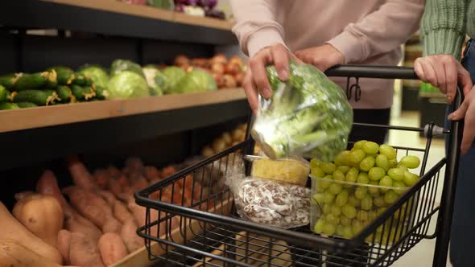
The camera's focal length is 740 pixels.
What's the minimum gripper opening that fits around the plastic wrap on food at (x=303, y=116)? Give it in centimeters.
15.4 cm wide.
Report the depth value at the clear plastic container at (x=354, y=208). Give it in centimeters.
I'd estimate 117.5 cm.
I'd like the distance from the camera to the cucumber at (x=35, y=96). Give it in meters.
That's 2.052 m.
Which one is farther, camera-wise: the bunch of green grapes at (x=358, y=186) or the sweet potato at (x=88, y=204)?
The sweet potato is more distant.
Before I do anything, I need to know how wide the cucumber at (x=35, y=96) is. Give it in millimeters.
38 mm, roughly.
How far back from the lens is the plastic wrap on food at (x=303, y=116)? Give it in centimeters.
115.6 cm, roughly.
